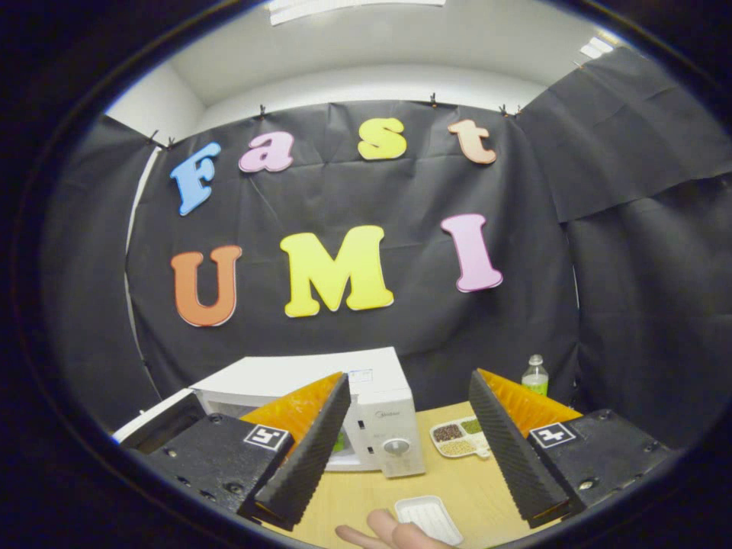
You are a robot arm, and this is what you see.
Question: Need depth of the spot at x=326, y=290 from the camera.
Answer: ~735 mm

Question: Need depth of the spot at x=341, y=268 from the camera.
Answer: ~750 mm

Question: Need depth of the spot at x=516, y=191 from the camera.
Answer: ~784 mm

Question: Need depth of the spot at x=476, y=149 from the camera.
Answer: ~807 mm

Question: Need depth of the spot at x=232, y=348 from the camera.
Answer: ~673 mm

